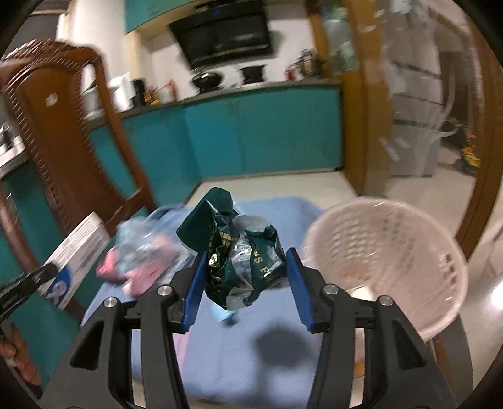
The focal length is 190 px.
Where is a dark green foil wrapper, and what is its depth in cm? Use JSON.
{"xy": [247, 256], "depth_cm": 10.5}
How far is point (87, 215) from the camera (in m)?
0.292
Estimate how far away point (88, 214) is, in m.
0.296
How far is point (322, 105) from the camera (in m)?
1.283
